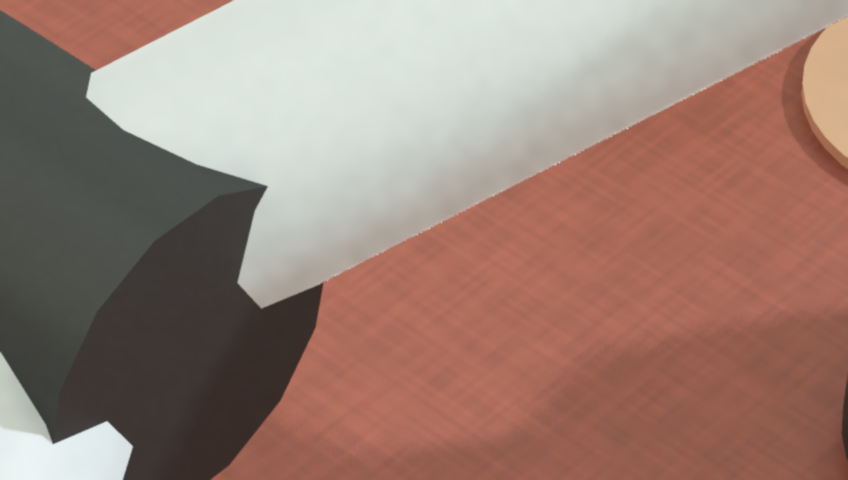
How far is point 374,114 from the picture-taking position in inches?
25.28

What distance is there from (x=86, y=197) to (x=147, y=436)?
5.2 centimetres

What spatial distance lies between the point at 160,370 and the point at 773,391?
0.953ft

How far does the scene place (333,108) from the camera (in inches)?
25.26

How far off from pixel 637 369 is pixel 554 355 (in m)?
0.023

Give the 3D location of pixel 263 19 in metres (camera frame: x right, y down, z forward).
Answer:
(-0.031, -0.043, 0.652)

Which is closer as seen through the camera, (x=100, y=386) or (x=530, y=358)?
(x=100, y=386)

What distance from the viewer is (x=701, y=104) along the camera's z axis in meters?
0.981

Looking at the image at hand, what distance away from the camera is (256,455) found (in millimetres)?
879

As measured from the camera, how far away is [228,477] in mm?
873

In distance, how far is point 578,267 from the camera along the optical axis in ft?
3.054

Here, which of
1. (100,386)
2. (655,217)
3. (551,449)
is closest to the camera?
(100,386)

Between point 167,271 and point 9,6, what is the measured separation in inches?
15.59

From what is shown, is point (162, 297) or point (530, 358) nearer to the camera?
point (162, 297)

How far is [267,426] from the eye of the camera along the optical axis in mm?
886

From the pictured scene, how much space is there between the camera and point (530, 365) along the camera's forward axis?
90.3 centimetres

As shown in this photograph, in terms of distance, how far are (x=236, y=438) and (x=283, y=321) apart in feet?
0.089

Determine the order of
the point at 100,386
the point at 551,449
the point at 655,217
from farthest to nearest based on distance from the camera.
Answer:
1. the point at 655,217
2. the point at 551,449
3. the point at 100,386

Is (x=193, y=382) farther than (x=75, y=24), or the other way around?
(x=75, y=24)

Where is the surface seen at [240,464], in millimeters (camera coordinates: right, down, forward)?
(-48, 59, 876)

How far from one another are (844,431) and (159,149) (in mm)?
291

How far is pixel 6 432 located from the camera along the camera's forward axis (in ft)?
2.050

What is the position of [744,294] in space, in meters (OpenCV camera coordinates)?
(0.088, 0.015, 0.924)
